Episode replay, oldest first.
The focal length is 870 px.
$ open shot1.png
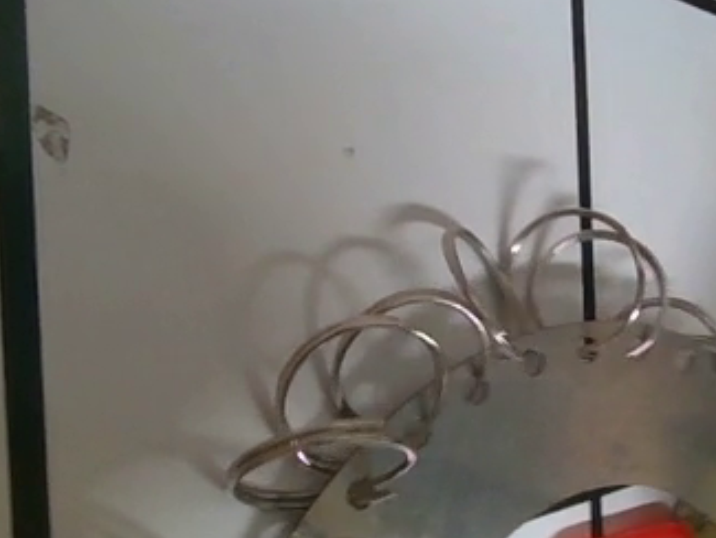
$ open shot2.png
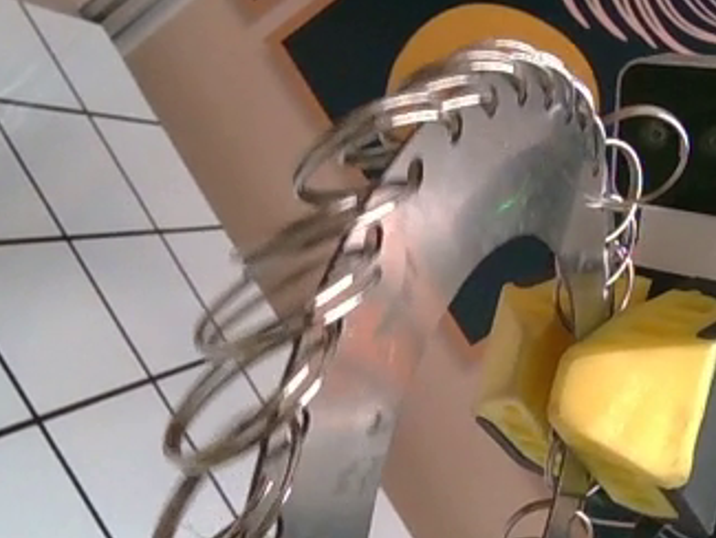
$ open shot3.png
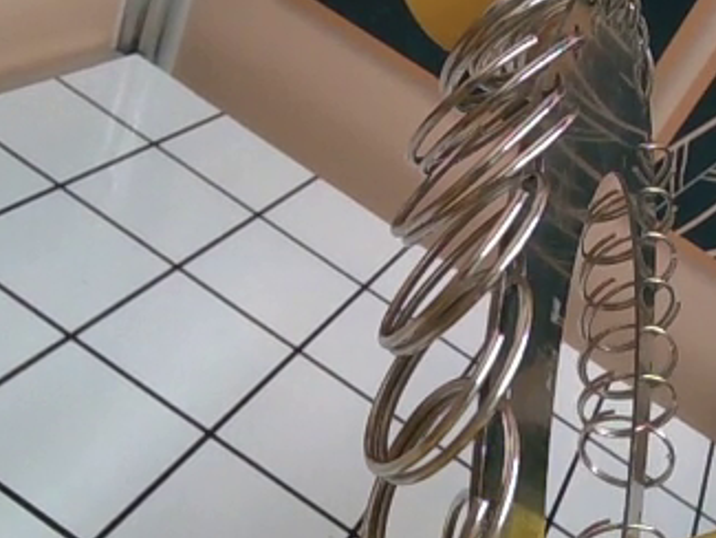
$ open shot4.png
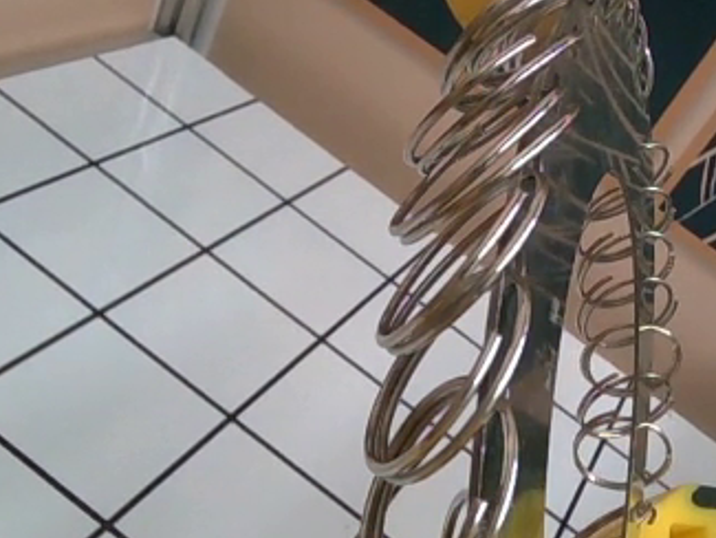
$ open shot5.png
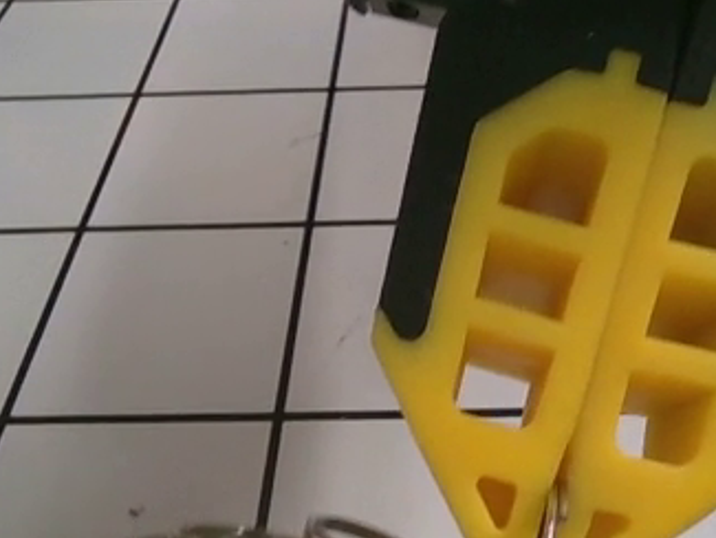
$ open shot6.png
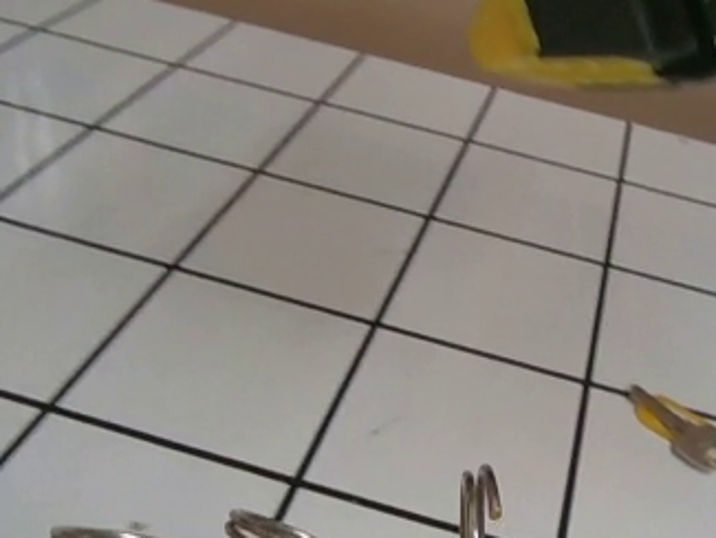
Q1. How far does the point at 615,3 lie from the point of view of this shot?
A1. about 25.8 centimetres

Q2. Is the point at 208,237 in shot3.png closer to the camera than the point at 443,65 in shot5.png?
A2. no

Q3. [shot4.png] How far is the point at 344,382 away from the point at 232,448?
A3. about 10.0 centimetres

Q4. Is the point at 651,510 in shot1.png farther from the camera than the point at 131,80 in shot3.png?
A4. no

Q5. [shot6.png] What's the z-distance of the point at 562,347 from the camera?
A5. about 40.2 centimetres

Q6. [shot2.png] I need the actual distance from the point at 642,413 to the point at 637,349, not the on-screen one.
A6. about 1.3 centimetres

